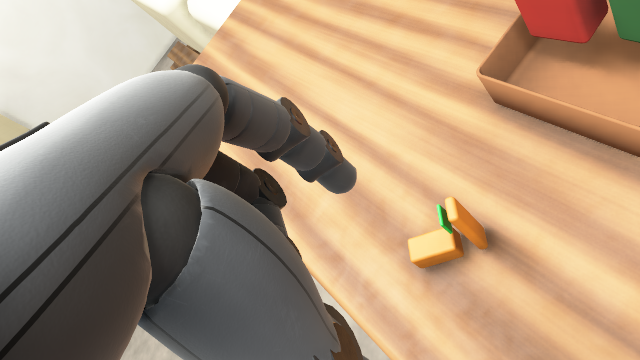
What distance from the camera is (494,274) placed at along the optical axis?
1.220ft

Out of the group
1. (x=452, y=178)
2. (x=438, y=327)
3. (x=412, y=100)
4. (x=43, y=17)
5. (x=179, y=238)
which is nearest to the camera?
(x=179, y=238)

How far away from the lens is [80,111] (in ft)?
0.309

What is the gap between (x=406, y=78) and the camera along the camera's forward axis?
0.523 metres

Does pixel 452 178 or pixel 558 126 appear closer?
pixel 558 126

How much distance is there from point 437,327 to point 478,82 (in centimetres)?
23.0

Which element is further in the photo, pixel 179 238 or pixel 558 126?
pixel 558 126

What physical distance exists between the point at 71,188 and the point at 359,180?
0.434 meters

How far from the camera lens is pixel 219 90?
0.442 ft

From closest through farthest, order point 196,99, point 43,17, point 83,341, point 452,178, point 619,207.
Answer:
point 83,341
point 196,99
point 619,207
point 452,178
point 43,17

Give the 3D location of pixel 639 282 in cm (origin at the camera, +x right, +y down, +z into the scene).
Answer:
(20.4, 6.5, 31.3)

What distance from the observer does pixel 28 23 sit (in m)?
2.571

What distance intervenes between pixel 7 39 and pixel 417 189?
110.58 inches

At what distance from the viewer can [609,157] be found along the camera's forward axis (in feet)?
1.179

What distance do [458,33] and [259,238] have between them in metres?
0.471

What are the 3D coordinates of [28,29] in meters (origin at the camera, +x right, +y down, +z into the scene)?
(-1.532, -0.791, 2.582)

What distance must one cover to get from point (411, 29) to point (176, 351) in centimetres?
52.0

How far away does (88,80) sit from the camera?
2.843 meters

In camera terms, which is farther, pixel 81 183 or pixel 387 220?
pixel 387 220

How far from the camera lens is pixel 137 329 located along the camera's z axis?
193.1cm

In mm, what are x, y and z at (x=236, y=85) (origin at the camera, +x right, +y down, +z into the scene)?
(-25, -28, 145)

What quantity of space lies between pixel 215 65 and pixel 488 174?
534 mm

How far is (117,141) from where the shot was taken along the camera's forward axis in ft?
0.281
